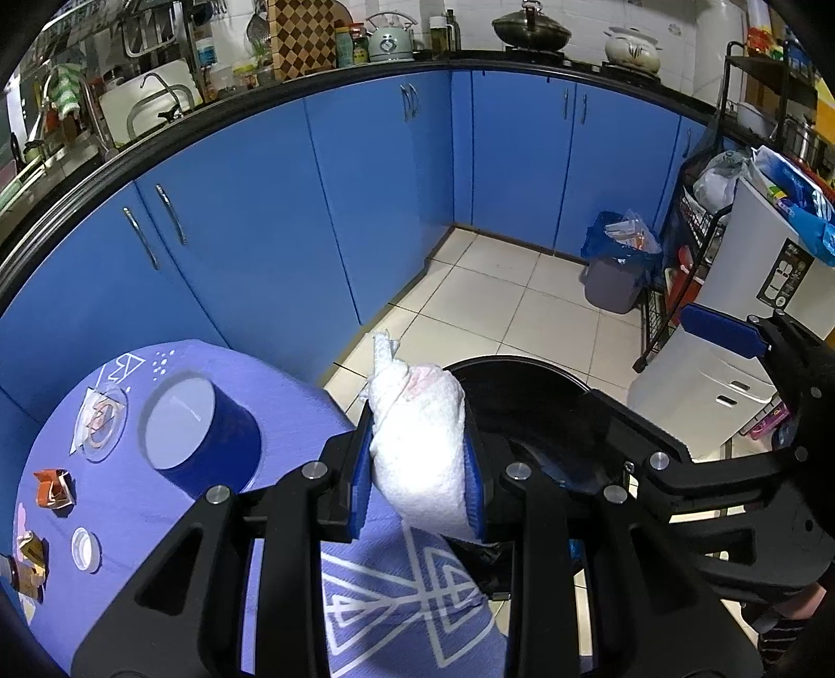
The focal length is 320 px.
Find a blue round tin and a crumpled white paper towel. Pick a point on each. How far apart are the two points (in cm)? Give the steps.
Blue round tin: pixel (201, 444), depth ≈ 13.7 cm
Crumpled white paper towel: pixel (420, 444), depth ≈ 9.0 cm
Gap across the image ≈ 11.9 cm
Depth gap = 13.7 - 9.0 = 4.7 cm
Total distance = sqrt(gap across the image^2 + depth gap^2) = sqrt(11.9^2 + 4.7^2) = 12.8 cm
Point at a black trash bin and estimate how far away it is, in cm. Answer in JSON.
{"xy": [527, 376], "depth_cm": 30.5}
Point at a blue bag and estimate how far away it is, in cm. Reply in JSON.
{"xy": [598, 241], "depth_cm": 92.5}
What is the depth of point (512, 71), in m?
0.781
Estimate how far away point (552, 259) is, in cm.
125.4
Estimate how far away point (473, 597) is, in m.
0.122
